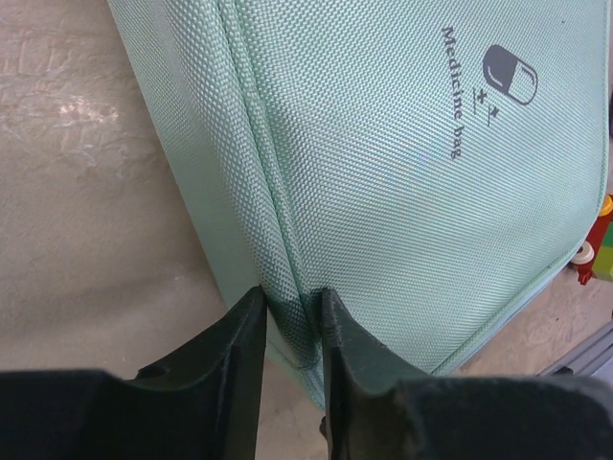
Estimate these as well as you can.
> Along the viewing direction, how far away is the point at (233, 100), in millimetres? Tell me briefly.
The range from the camera to the point at (233, 100) is 111 millimetres.
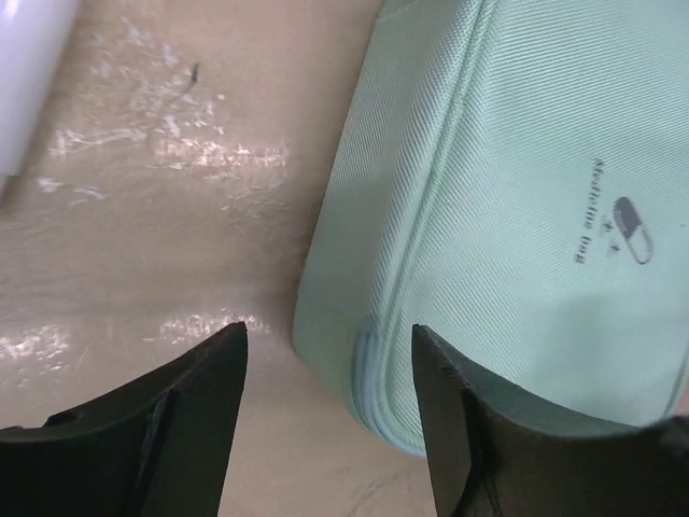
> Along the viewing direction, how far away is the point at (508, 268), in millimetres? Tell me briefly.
The range from the camera to the point at (508, 268) is 187 millimetres.
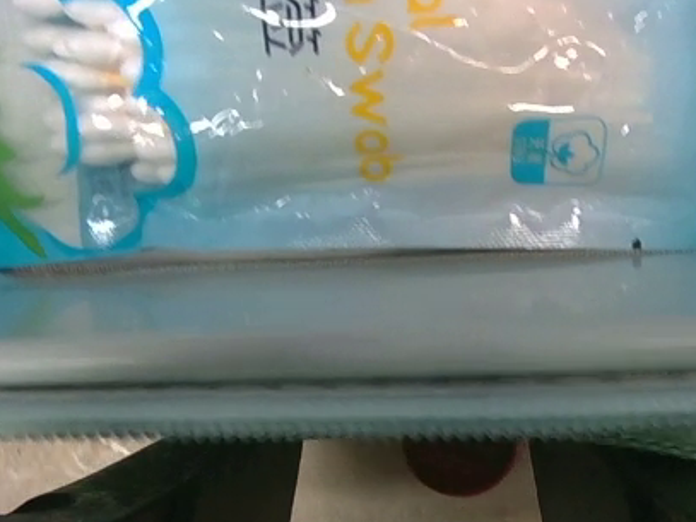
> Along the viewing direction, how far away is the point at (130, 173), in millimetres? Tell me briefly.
The range from the camera to the point at (130, 173) is 145 millimetres.
